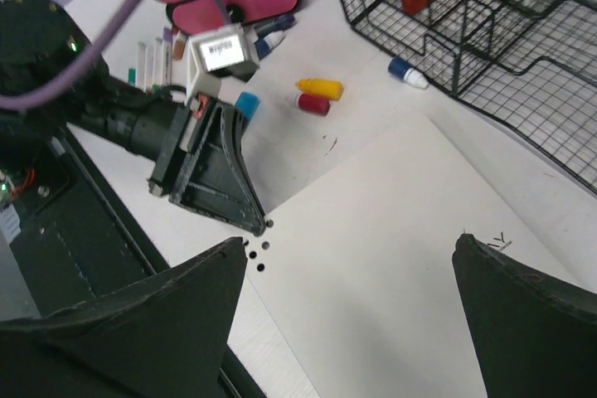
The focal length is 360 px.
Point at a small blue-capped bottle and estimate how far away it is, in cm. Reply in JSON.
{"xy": [401, 70], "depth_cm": 42.0}
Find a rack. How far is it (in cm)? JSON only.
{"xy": [580, 70], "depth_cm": 39.0}
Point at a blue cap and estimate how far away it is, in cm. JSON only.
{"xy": [247, 99], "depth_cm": 45.9}
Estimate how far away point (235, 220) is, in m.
0.34
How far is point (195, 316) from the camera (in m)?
0.10
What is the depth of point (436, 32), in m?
0.44
